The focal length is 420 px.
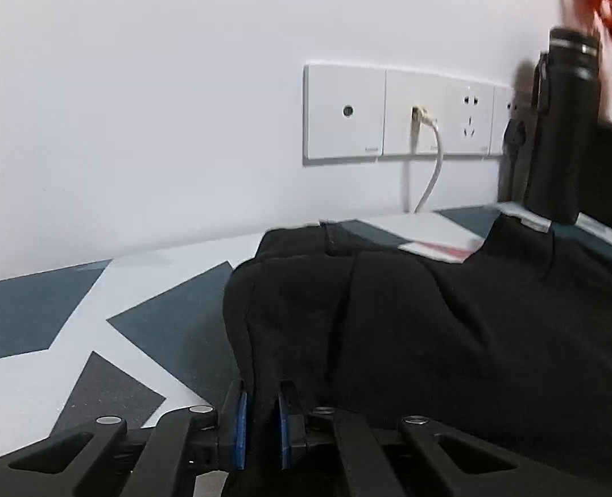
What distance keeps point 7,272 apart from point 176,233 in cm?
16.1

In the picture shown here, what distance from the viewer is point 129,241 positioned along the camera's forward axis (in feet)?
1.14

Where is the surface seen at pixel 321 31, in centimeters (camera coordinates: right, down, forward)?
(1.8, -20.1, 35.2)

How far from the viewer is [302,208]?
414mm

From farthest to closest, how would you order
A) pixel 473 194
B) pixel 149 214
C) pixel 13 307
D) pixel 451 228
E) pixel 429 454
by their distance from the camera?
pixel 473 194 > pixel 451 228 > pixel 149 214 > pixel 13 307 > pixel 429 454

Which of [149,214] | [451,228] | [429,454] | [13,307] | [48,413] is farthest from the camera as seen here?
[451,228]

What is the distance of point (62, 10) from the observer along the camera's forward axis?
0.811 ft

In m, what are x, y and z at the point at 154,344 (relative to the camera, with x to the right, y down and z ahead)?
(-0.090, 0.057, 0.234)

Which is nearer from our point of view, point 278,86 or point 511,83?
point 278,86

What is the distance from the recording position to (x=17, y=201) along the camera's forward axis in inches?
11.31

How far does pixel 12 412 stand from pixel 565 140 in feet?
1.96

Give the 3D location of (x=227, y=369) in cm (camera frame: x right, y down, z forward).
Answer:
(-4.3, 6.6, 22.0)

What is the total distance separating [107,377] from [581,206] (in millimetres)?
642

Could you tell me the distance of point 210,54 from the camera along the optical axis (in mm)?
318

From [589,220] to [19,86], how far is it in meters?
0.69

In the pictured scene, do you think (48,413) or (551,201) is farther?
(551,201)

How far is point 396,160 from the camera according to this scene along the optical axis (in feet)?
1.45

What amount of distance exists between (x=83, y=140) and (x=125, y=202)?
0.219ft

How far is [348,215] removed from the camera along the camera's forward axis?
441mm

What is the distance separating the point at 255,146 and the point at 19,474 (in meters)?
0.34

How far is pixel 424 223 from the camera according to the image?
0.43 m

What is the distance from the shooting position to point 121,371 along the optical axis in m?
0.21

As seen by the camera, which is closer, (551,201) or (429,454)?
(429,454)
